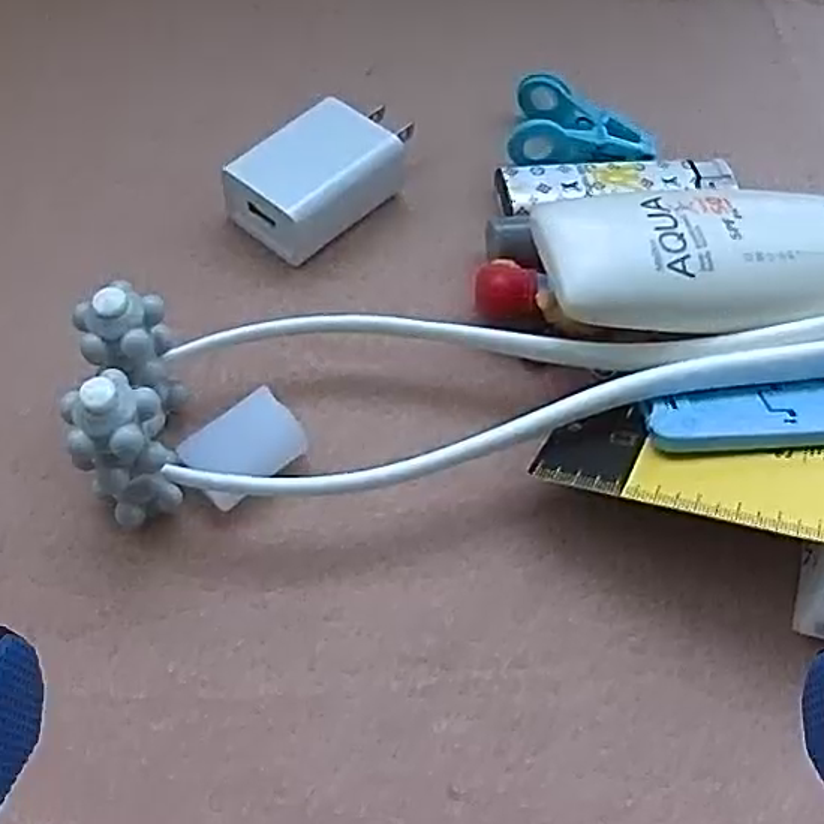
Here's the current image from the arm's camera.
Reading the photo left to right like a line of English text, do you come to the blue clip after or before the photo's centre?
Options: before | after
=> after
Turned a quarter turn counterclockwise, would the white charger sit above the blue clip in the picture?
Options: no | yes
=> no
